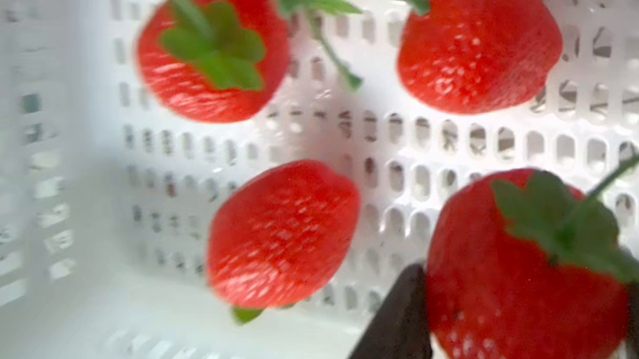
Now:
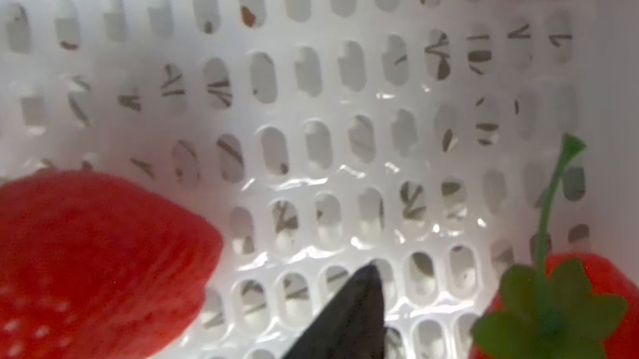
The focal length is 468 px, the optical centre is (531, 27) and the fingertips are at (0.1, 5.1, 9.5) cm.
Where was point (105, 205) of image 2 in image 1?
out of view
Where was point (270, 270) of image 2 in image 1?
[586, 79]
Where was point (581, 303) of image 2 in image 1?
out of view
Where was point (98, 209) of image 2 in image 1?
out of view
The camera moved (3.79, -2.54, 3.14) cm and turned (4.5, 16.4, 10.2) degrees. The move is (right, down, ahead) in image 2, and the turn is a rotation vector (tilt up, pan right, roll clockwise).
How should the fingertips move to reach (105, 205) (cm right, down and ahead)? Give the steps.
In image 1: out of view, so can't triangulate
Depth by eye ≈ 8.7 cm
Right of the camera ≈ -8.0 cm
Down from the camera ≈ 3.1 cm
From the fingertips = (right, down, depth) - fingertips = (-8.0, 3.1, 8.7) - (0.1, 5.1, 9.5) = (-8.1, -2.0, -0.8) cm
Between the fingers? no
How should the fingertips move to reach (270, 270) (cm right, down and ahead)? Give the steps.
In image 1: (586, 79)
Lens distortion: small
With the camera's turn undone = (586, 79) rotated by (-4.5, -16.4, -10.2) degrees = (463, 118)
Disparity in x = 463 - 270 = 193 px
Pixels from centre = 463 - 531 = -68 px
Depth = (focal length · move right - pixels from centre · move ahead) / disparity = (468 · 3.79 - (-68) · 3.14) / 193 = (1773.72 - (-213.52)) / 193 = 1987.24 / 193 = 10.3 cm
Right of the camera ≈ -5.7 cm
Down from the camera ≈ 5.0 cm
From the fingertips = (right, down, depth) - fingertips = (-5.7, 5.0, 10.3) - (0.1, 5.1, 9.5) = (-5.8, -0.1, 0.8) cm
Between the fingers? no
